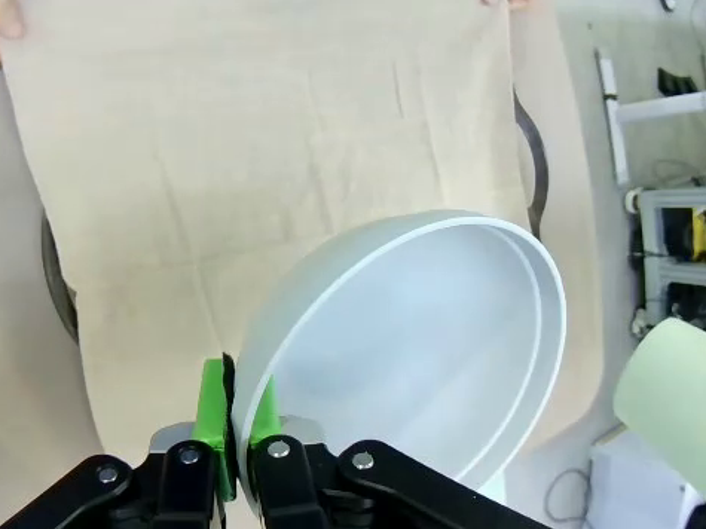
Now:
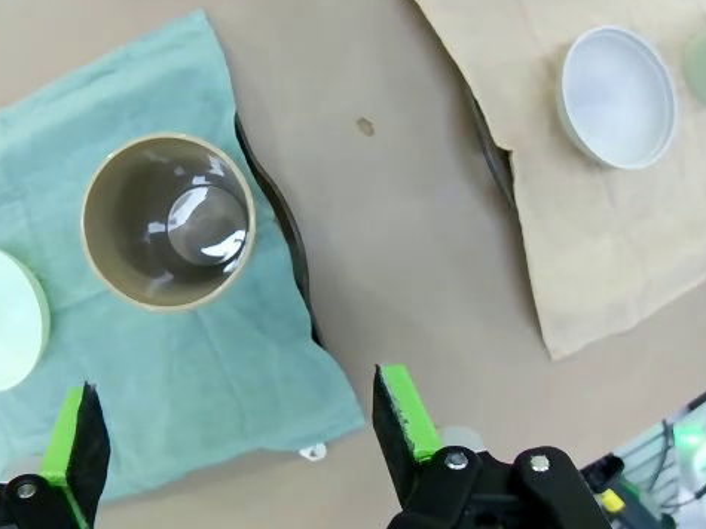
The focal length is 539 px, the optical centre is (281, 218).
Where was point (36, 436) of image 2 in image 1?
out of view
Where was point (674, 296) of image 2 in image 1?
hidden
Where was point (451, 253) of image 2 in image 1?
[26, 369]
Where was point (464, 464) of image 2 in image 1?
on the gripper
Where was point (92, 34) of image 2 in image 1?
out of view
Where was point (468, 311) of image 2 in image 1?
[45, 430]
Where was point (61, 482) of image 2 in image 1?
on the gripper
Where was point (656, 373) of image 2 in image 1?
hidden
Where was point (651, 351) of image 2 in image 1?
hidden
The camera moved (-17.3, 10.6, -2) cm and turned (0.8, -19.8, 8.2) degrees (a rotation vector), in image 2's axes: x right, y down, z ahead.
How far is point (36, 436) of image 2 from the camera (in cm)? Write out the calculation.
Same point in image 1: out of view, so can't triangulate
Depth by eye ≈ 41.7 cm
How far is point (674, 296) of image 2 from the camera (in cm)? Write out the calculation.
Same point in image 1: hidden, so can't triangulate
Depth by eye ≈ 40.6 cm
